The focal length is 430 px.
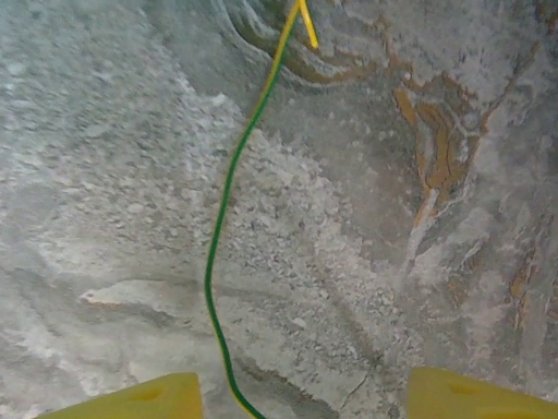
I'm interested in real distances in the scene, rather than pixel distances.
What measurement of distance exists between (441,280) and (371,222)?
0.079ft

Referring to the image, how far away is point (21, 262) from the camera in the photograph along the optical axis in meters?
0.101

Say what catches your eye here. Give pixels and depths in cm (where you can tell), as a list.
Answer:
- green-and-yellow wire (208, 261)
- grey desk (93, 164): 10.3 cm

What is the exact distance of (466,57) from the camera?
111 mm

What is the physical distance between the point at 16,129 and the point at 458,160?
0.355 ft

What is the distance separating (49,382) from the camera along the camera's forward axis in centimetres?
10.0

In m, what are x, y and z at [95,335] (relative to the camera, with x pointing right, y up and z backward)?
(-0.044, -0.030, -0.102)

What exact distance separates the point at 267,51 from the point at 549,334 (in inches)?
4.11

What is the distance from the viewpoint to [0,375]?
10.0 cm

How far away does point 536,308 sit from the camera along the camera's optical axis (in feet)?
0.356

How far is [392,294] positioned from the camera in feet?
0.349

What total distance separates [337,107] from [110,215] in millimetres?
61

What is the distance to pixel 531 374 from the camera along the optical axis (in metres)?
0.108

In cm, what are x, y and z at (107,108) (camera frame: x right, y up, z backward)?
(-4.1, 2.4, -10.4)

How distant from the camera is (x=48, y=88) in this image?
0.104 metres
